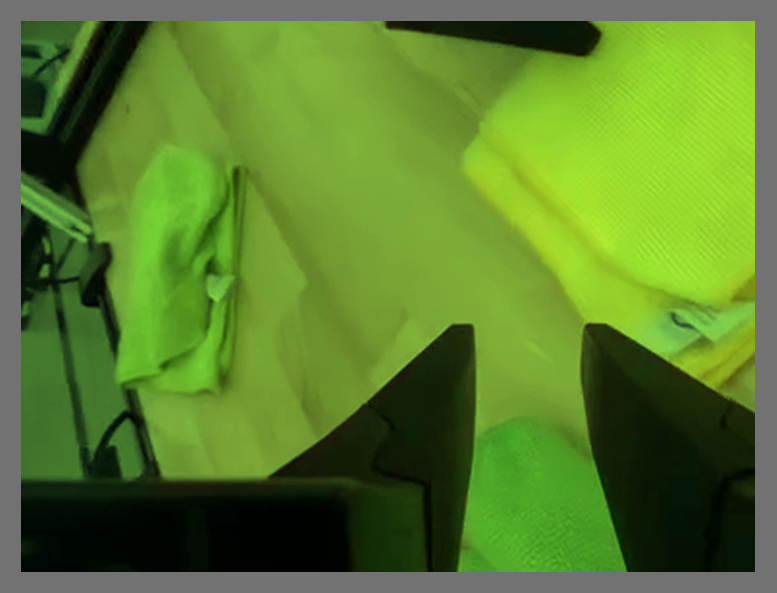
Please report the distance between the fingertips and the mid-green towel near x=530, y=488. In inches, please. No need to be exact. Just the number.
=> 6
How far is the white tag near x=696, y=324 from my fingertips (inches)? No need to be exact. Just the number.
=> 5
